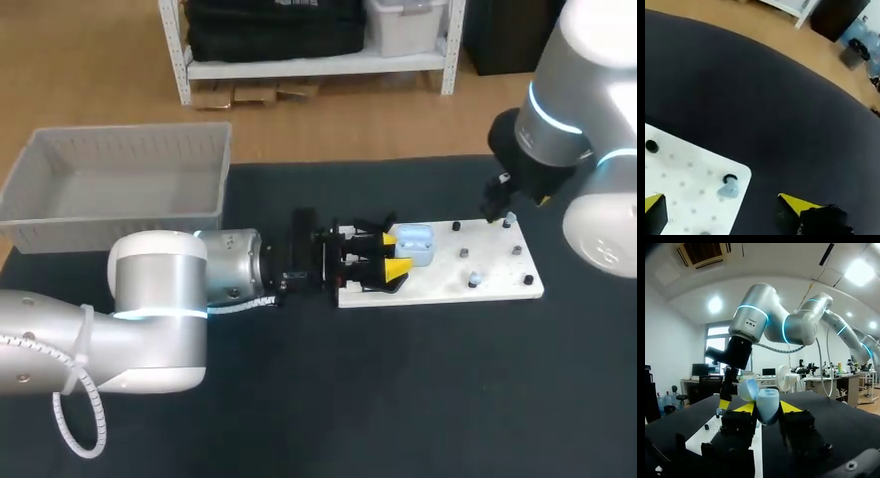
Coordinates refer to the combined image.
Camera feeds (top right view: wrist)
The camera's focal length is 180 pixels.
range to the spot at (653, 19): 21.7cm
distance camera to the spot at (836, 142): 23.8cm
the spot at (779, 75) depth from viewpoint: 24.5cm
